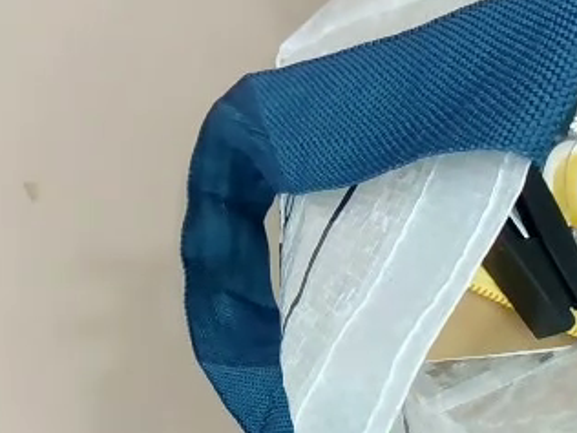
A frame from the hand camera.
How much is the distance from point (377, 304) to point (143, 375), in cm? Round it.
Approximately 30 cm.
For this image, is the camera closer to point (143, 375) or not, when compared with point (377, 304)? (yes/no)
no
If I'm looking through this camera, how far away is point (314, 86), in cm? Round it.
Close to 12 cm.
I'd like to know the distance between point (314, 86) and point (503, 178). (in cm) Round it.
About 4 cm, straight-line.
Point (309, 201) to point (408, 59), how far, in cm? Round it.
Roughly 4 cm in a straight line.
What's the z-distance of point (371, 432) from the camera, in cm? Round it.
The depth is 11 cm.
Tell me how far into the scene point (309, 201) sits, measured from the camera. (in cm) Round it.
Its depth is about 13 cm.
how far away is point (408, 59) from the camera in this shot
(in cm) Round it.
Its depth is about 11 cm.
